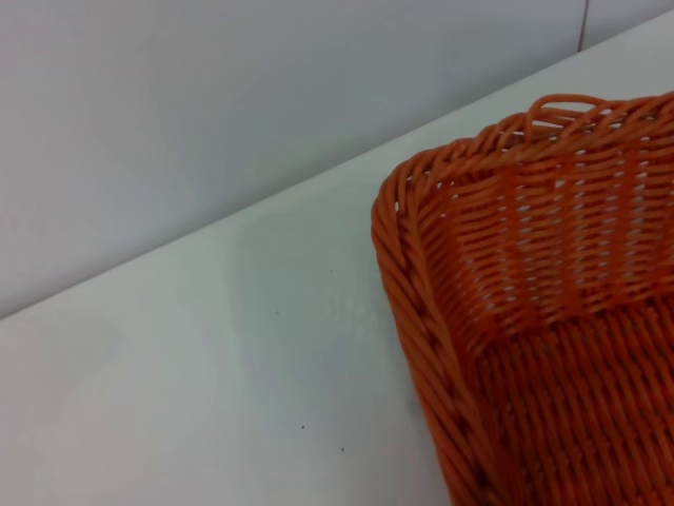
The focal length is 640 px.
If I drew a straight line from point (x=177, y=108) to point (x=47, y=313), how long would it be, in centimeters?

It's about 13.7 cm.

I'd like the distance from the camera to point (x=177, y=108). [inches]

It's 12.6 in away.

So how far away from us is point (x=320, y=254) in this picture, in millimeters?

It's roughly 349 mm from the lens.

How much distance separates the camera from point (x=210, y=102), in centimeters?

The depth is 32.6 cm.

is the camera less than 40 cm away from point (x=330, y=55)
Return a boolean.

True

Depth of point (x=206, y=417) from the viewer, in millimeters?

303 mm, roughly.

